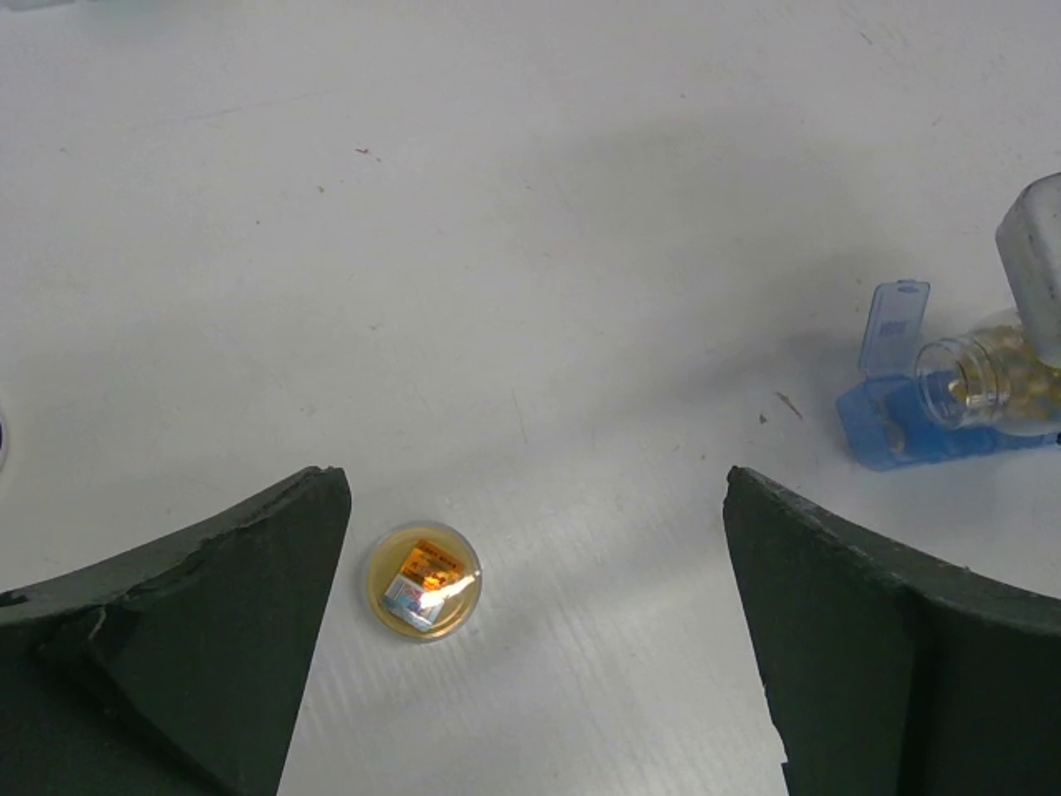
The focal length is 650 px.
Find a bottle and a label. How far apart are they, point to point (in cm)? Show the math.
Bottle: at (995, 375), depth ≈ 24.2 cm
Label: at (423, 581), depth ≈ 21.0 cm
Gap in the image plane ≈ 22.0 cm
Depth gap = 24.2 - 21.0 = 3.2 cm
Straight-line distance = √(gap in the image plane² + depth gap²) = √(22.0² + 3.2²) = 22.2 cm
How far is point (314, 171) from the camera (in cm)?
27.3
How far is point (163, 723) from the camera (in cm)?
7.9
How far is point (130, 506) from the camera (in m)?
0.21
